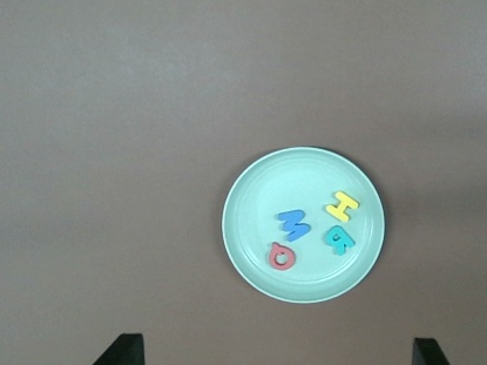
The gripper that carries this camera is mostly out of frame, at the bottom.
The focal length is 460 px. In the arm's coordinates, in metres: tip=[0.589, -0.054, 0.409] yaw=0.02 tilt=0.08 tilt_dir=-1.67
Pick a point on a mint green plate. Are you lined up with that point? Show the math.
Mint green plate: at (292, 178)
Going straight down, the gripper lands at: (302, 184)
Gap right in the picture ≈ -0.012 m
Gap up in the picture ≈ 0.007 m
Picture right, in the arm's axes = (cos(yaw), sin(yaw)) = (cos(0.02), sin(0.02)) = (1.000, 0.020)
Picture up, in the arm's axes = (-sin(yaw), cos(yaw)) = (-0.020, 1.000)
Move = gap right × picture right + gap up × picture up = -0.012 × (1.000, 0.020) + 0.007 × (-0.020, 1.000) = (-0.012, 0.007) m
Target = tip + move = (0.589, -0.054) + (-0.012, 0.007) = (0.577, -0.047) m
Distance to move = √((-0.012)² + 0.007²) = 0.014 m
Lined up (within 0.02 m)? 0.014 < 0.02, so yes
